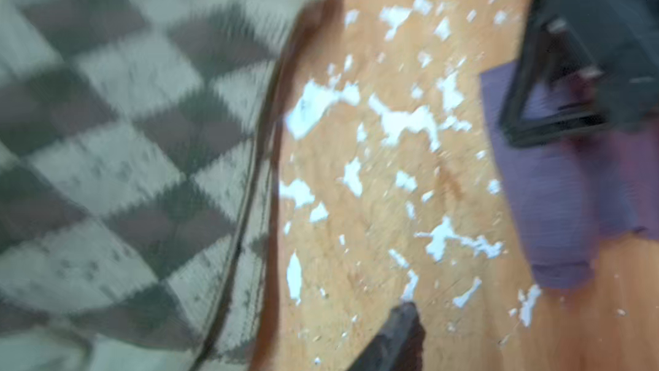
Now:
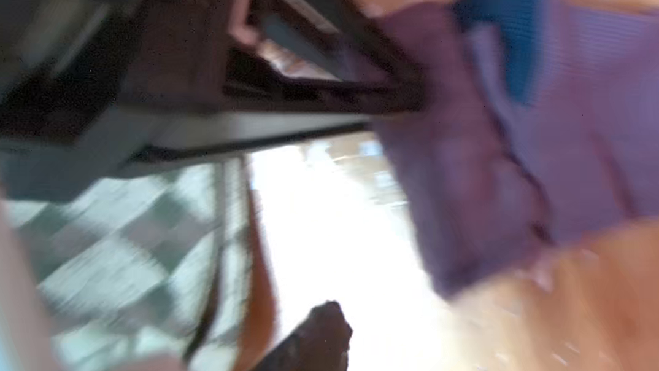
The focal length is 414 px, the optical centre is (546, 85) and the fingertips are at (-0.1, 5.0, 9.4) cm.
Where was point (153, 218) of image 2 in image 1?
[158, 208]
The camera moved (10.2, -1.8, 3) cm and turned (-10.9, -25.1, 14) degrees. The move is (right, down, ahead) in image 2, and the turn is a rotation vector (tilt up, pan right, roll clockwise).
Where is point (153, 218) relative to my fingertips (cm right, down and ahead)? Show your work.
Same point in image 1: (158, 208)
Lens distortion: small
With the camera's turn undone = (158, 208) rotated by (10.9, 25.1, -14) degrees = (439, 156)
Shift in x = 439 - 153 = 286 px
Pixels from centre = 439 - 546 = -107 px
Depth = (focal length * move right - pixels from centre * move ahead) / shift = (414 * 10.2 - (-107) * 3) / 286 = (4222.8 - (-321)) / 286 = 4543.8 / 286 = 15.9 cm
Right of the camera: about -15.1 cm
Down from the camera: about 4.8 cm
Offset = (right, down, depth) - fingertips = (-15.1, 4.8, 15.9) - (-0.1, 5.0, 9.4) = (-15.0, -0.2, 6.5) cm
Between the fingers? no
